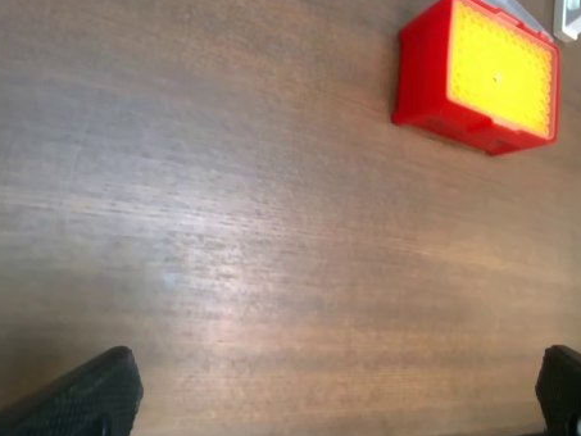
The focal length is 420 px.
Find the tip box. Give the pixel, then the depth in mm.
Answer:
(481, 80), 286 mm

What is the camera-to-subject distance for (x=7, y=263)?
0.219 meters

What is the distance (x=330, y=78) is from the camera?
0.994 ft

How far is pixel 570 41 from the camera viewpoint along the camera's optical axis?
1.386 feet

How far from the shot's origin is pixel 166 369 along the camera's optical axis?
0.802 ft

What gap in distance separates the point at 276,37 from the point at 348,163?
10.0 centimetres

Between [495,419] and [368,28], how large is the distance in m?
0.347

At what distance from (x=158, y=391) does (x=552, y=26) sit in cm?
50.2

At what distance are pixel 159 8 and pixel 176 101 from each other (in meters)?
0.057

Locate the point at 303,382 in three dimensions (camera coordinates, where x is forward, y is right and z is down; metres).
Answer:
(0.277, 0.009, 0.110)

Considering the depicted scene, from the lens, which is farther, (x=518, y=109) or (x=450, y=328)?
(x=450, y=328)

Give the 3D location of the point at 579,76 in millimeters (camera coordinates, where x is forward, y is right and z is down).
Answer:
(436, 323, -159)

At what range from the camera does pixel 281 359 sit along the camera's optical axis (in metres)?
0.272

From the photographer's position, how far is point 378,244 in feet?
1.016

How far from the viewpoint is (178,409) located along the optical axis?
24.6 centimetres

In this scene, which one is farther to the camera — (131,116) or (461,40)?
(461,40)

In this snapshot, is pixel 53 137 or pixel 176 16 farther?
pixel 176 16

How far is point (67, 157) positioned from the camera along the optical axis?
9.16 inches
